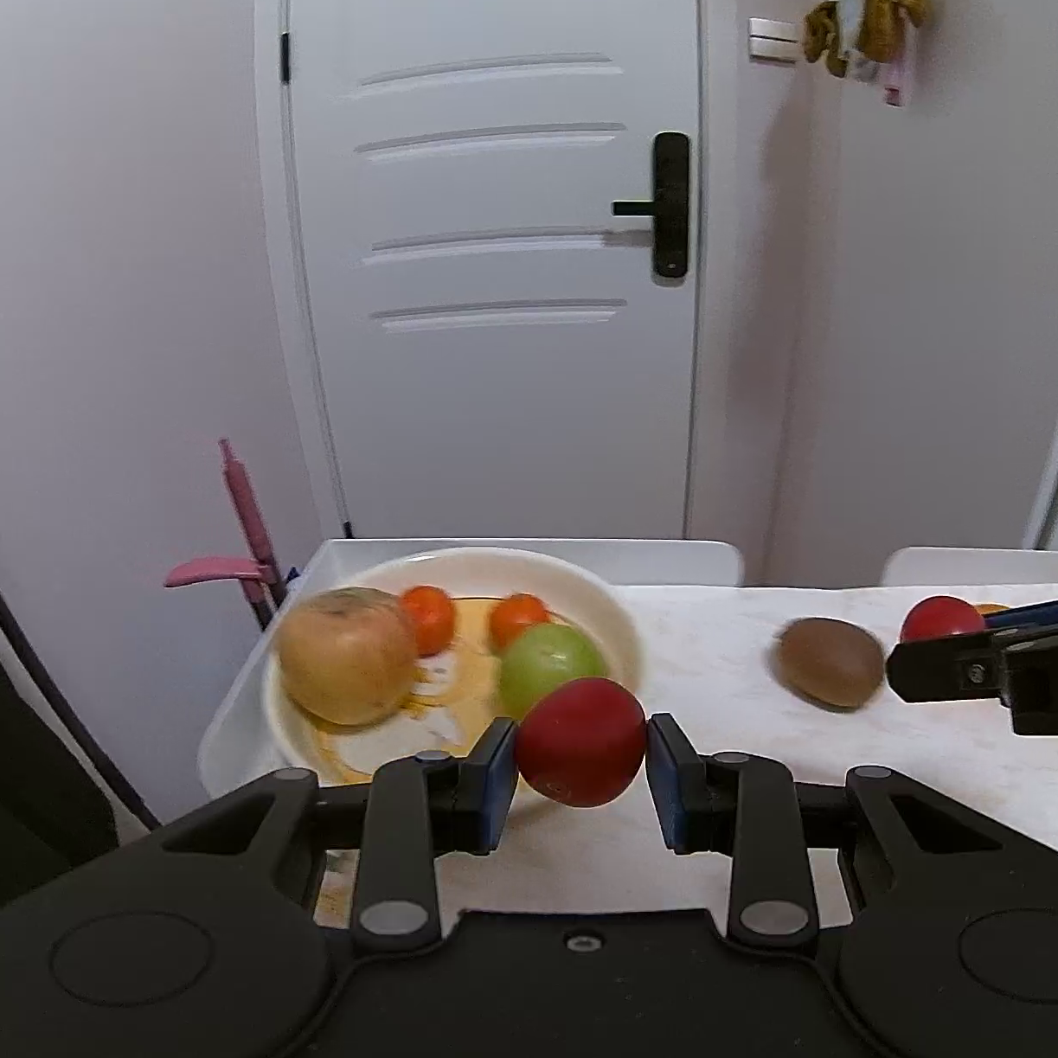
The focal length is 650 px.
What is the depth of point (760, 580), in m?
1.49
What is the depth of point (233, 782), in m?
0.27
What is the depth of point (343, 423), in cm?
127.1
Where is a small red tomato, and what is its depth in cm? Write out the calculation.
Position in the image: (581, 745)
Opposite edges: (543, 794), (625, 689)
Size in the image = √((625 − 543)² + (794 − 689)²) = 133 px
True size ≈ 3.1 cm
Depth = focal length × true size ÷ size in the image = 650 × 3.1 ÷ 133 = 15.2 cm
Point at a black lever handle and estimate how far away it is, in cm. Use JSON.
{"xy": [668, 207], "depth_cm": 100.0}
